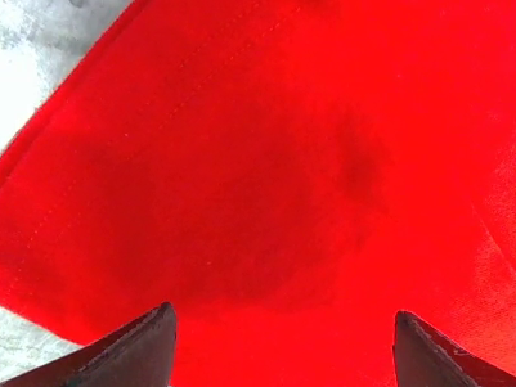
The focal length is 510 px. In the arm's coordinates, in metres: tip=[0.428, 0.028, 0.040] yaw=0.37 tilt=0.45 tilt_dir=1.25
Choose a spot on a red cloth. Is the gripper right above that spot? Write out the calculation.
Red cloth: at (309, 144)
Spot straight below the gripper: (265, 278)
Offset right in the image ≈ 0.014 m
Offset up in the image ≈ 0.045 m
Image right, in the arm's axes = (cos(yaw), sin(yaw)) = (cos(0.37), sin(0.37)) = (0.932, 0.362)
Image up, in the arm's axes = (-sin(yaw), cos(yaw)) = (-0.362, 0.932)
Move = offset right × image right + offset up × image up = 0.014 × (0.932, 0.362) + 0.045 × (-0.362, 0.932) = (-0.003, 0.047) m
Target = tip + move = (0.428, 0.028) + (-0.003, 0.047) = (0.425, 0.075) m
Length of the move = √((-0.003)² + 0.047²) = 0.047 m
Lined up (within 0.02 m)? 0.047 ≥ 0.02, so no
